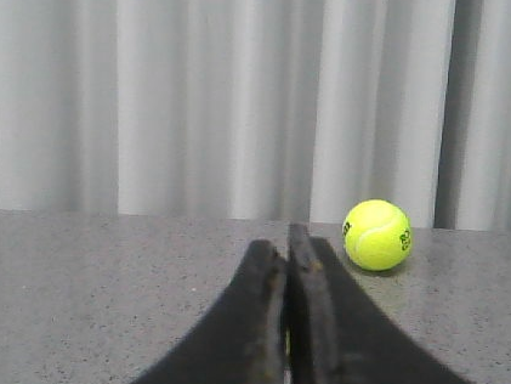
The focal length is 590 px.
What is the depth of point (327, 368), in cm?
7.6
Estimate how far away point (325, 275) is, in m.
0.098
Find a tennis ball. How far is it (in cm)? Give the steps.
Pixel: (376, 229)
Edge pixels: (372, 199), (383, 270)
Apparent size = sqrt((383 - 372)**2 + (270 - 199)**2) = 72 px
True size ~ 6.8 cm
Distance = focal length * true size / apparent size = 590 * 6.8 / 72 = 55.7 cm
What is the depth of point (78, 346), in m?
0.444
